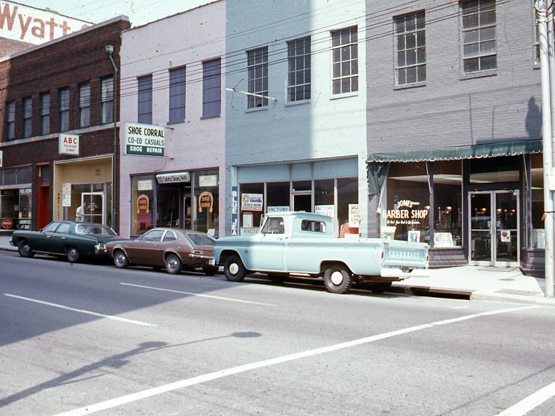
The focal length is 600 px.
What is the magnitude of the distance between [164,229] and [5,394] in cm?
1266

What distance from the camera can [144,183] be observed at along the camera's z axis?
27.1 metres

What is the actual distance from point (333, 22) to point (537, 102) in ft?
24.9

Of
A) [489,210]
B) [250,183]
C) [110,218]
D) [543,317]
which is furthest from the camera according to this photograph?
[110,218]

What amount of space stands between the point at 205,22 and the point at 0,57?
1951cm

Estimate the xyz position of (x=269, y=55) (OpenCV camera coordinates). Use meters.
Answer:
(-0.31, -5.69, 22.38)

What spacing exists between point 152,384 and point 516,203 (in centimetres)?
1407

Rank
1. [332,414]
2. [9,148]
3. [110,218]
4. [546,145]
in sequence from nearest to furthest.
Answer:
[332,414] < [546,145] < [110,218] < [9,148]

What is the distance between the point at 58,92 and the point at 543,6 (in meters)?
25.4

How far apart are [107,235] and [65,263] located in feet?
6.00

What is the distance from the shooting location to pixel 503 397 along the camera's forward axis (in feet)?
18.1

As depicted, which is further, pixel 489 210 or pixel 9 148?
pixel 9 148

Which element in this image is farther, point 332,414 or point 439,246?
point 439,246

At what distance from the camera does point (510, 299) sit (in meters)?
12.7

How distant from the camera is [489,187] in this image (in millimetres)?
17696

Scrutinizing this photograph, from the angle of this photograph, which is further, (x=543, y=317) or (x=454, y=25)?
(x=454, y=25)

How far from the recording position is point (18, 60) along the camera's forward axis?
34.3 m

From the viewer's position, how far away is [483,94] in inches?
680

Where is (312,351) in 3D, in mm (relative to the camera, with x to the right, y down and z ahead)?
(427, 1775, 7385)

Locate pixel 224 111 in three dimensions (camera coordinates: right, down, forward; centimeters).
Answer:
(-209, -381, 2366)

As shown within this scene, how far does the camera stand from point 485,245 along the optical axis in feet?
58.6

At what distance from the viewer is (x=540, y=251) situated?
631 inches

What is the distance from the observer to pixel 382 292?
14305mm
